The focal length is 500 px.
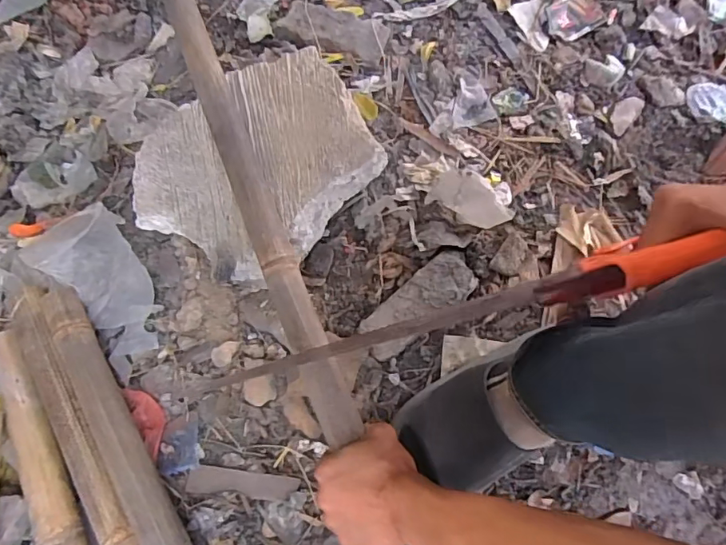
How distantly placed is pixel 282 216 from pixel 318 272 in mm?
90

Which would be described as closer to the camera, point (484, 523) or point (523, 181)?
point (484, 523)

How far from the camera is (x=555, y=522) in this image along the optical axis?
34.2 centimetres

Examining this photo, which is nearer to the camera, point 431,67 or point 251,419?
point 251,419

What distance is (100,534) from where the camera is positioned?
52.7 cm

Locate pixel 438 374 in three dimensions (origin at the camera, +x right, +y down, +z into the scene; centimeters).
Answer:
(9.1, 12.2, 60.6)

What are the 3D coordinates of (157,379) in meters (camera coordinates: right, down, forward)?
(-0.253, 0.132, 0.619)

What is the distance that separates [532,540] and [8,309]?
2.163ft

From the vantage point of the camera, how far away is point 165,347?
0.639 meters

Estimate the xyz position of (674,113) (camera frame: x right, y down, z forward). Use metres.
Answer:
(0.438, -0.224, 0.712)

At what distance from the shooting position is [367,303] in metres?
0.617

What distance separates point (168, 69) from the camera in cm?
74.0

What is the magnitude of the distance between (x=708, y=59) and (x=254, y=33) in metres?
0.671

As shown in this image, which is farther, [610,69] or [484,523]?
[610,69]

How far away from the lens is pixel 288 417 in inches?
23.48

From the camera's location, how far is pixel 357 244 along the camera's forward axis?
25.38 inches

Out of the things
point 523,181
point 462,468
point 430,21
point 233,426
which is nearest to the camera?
point 462,468

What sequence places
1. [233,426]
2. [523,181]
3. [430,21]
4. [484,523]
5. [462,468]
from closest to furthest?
[484,523]
[462,468]
[233,426]
[523,181]
[430,21]

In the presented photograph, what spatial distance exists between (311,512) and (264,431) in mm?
104

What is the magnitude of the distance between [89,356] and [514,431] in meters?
0.480

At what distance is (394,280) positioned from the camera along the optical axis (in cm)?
62.5

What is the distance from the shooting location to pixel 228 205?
0.604m

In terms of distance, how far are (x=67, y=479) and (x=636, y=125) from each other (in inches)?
33.36
